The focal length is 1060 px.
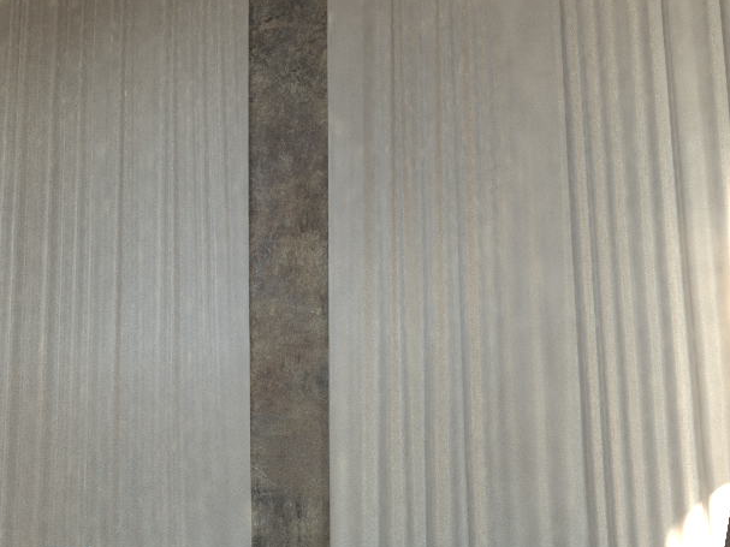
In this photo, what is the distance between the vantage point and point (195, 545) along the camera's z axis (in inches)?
434

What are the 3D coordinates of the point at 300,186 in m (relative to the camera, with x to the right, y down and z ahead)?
(-0.73, -0.96, 11.96)

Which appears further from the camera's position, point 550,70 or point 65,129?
point 65,129

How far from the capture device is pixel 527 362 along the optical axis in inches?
420

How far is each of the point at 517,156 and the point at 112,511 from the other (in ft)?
18.9

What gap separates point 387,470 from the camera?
10670mm

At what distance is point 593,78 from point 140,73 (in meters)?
5.21

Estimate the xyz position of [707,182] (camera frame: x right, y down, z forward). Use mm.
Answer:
(3324, -871, 10770)

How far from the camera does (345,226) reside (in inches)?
454

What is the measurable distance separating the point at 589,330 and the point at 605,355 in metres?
0.29

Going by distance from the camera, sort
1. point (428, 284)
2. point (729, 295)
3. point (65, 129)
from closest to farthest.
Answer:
point (729, 295)
point (428, 284)
point (65, 129)

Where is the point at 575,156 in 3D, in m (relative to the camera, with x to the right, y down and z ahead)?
(2.11, -1.16, 11.07)

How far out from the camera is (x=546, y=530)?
10237 millimetres

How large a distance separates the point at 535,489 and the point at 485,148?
11.8ft

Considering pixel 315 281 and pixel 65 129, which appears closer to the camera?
pixel 315 281

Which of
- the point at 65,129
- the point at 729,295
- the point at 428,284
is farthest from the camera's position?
the point at 65,129

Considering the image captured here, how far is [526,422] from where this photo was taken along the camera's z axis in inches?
415

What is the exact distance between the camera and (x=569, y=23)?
37.6ft

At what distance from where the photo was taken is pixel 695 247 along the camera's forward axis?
10.6 meters

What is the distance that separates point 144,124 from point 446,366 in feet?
15.2

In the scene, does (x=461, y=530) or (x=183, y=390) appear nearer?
(x=461, y=530)

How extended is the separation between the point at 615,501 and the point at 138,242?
5.93 m

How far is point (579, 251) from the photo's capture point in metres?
10.8
